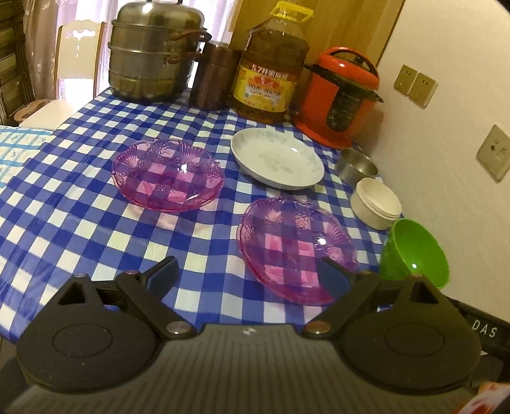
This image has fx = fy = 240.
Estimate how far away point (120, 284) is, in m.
0.079
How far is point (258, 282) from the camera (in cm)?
30.1
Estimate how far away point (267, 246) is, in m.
0.347
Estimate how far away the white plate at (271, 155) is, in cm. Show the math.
Physical size: about 20.0 cm
Edge pixels: (231, 149), (324, 169)
Apparent size = sqrt((324 - 231)^2 + (169 - 149)^2) = 95 px
Depth = focal length * physical size / apparent size = 240 * 20.0 / 95 = 50.5 cm
